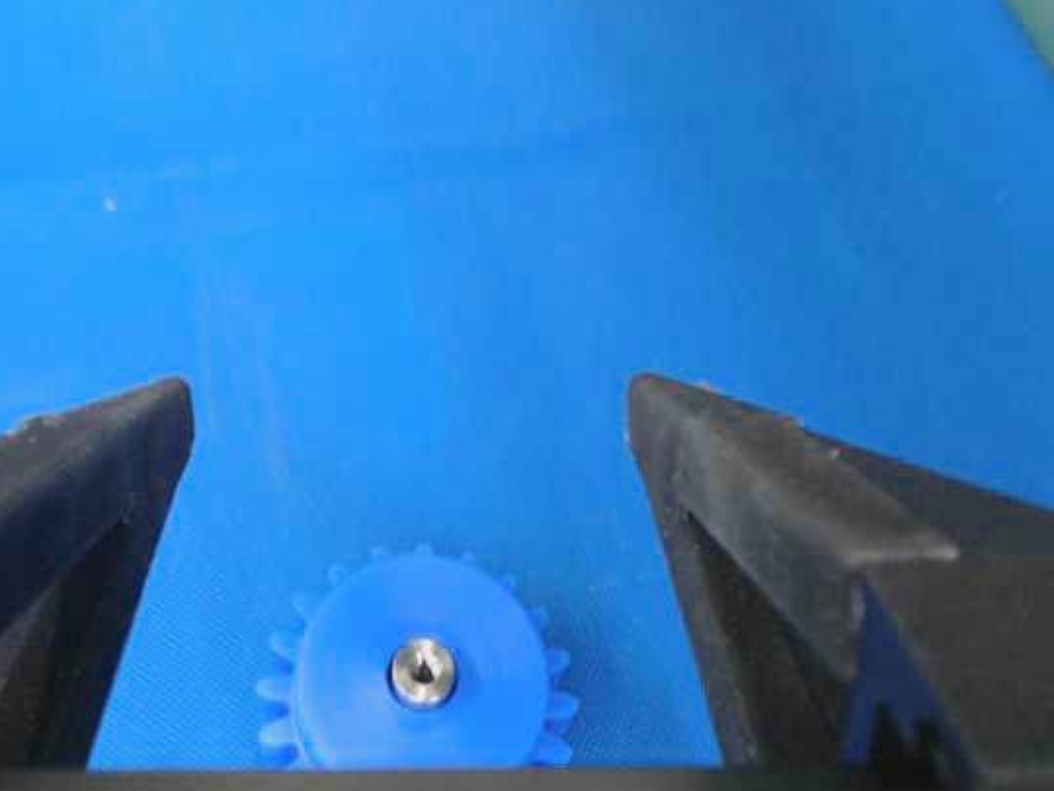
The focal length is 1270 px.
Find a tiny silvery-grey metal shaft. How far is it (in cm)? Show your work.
Position in the image: (424, 668)
Endpoints: (398, 699), (449, 648)
Apparent span = √((449 − 398)² + (699 − 648)²) = 72 px
Actual span ≈ 1.4 cm
Distance = focal length × actual span ÷ apparent span = 1270 × 1.4 ÷ 72 = 24.7 cm
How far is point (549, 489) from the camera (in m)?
0.308
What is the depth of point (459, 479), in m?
0.308
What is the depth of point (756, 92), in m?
0.380
